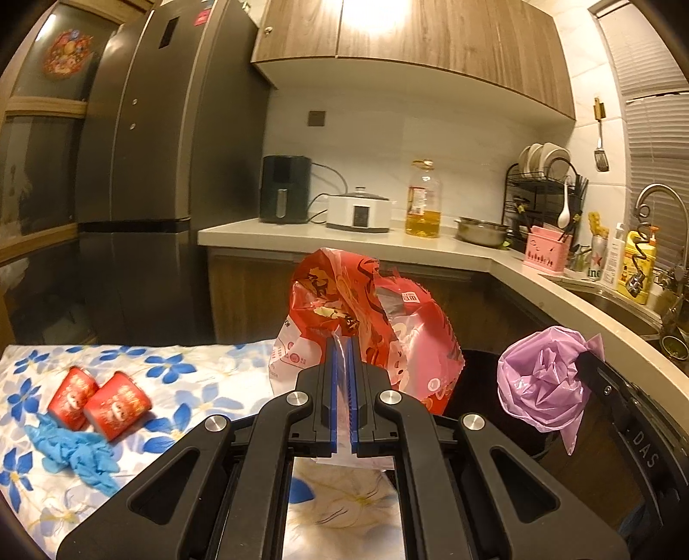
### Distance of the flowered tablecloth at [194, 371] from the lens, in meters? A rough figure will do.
0.37 m

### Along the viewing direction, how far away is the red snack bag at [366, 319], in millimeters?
142 mm

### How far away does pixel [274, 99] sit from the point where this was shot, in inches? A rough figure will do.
45 in

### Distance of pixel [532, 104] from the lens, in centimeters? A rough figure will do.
77 cm

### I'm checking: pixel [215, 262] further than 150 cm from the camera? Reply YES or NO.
NO

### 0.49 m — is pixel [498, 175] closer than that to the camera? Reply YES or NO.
NO

